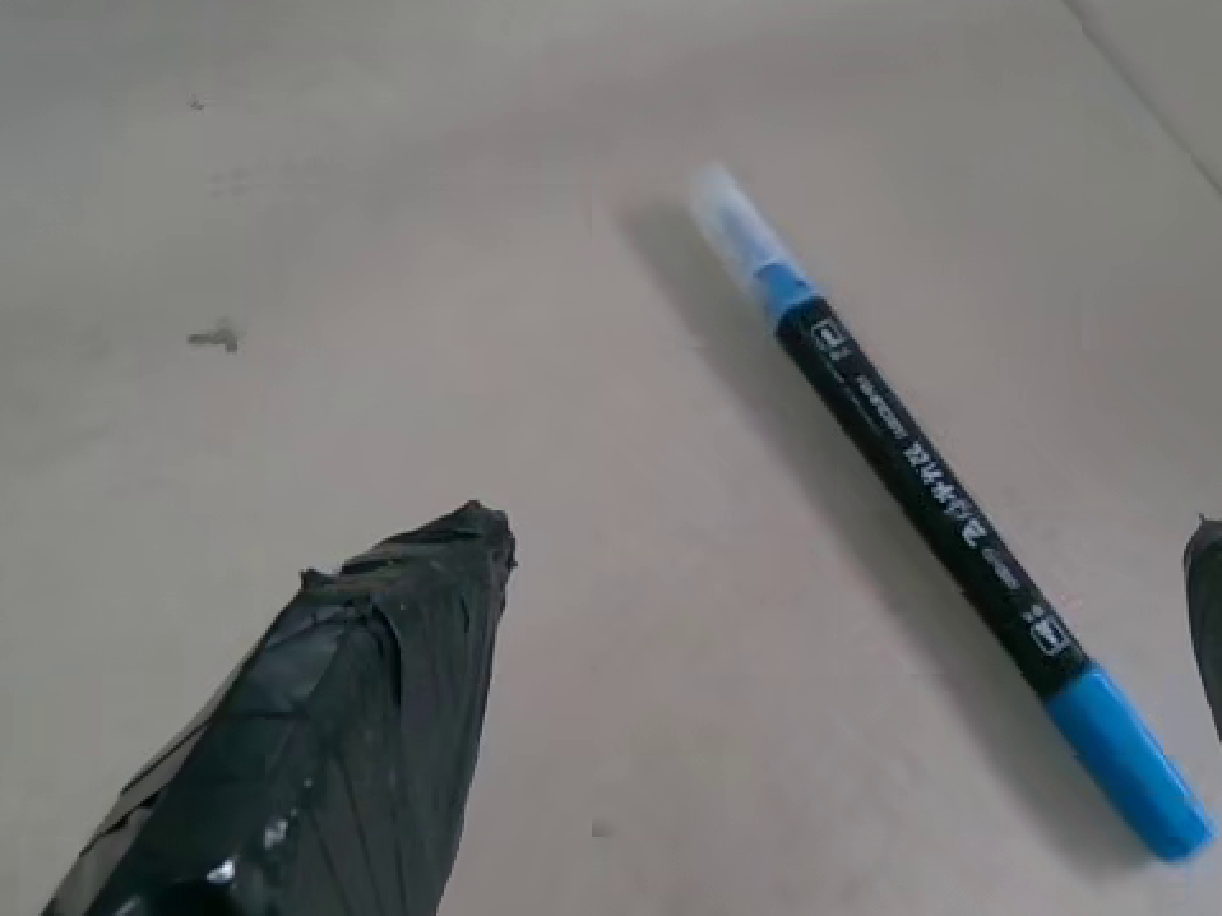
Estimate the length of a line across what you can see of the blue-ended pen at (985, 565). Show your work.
Physical span ≈ 14.4 cm
Endpoints: (703, 174), (1192, 853)
Span in the image = √((1192 − 703)² + (853 − 174)²) = 837 px
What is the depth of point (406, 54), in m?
0.196
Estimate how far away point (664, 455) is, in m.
0.170
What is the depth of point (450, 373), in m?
0.169
